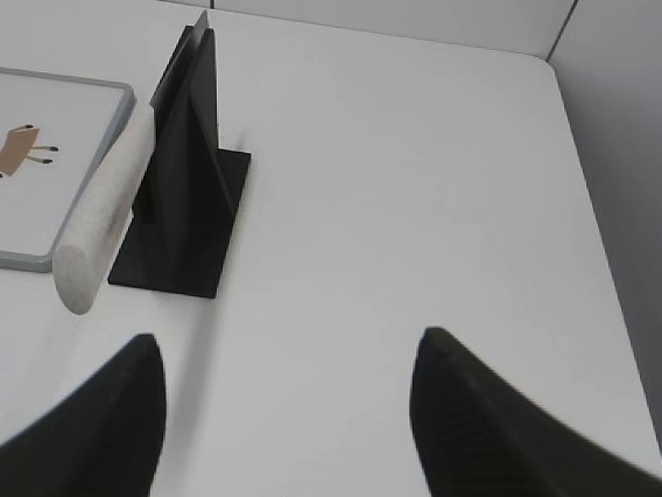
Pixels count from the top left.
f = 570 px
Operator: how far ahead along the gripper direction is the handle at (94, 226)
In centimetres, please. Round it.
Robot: 14
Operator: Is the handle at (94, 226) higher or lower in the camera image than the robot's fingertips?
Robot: higher
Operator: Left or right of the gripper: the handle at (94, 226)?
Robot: left
